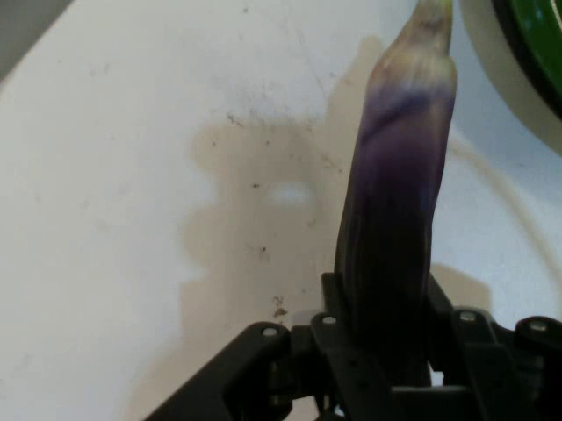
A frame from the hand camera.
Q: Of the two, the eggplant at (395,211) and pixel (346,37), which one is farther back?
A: pixel (346,37)
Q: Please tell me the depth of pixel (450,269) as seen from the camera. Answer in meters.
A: 0.235 m
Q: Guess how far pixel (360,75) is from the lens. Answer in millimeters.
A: 246 mm
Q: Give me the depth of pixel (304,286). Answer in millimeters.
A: 245 mm
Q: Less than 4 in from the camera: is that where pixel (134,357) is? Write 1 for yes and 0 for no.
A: 0
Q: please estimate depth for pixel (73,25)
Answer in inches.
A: 10.6 in
